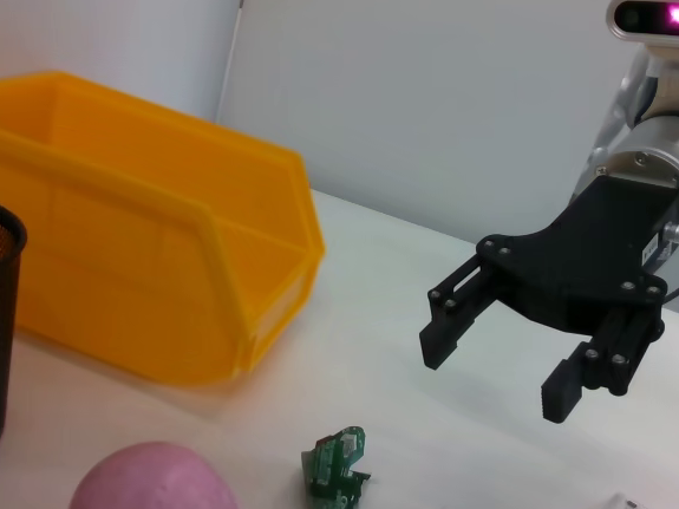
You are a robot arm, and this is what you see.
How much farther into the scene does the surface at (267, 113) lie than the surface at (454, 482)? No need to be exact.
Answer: Approximately 421 millimetres
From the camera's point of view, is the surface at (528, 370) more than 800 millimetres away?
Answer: No
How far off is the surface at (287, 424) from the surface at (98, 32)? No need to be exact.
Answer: Approximately 337 millimetres
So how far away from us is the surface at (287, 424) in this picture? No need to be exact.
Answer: Approximately 411 millimetres
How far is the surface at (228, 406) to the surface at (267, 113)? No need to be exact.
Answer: Approximately 481 millimetres
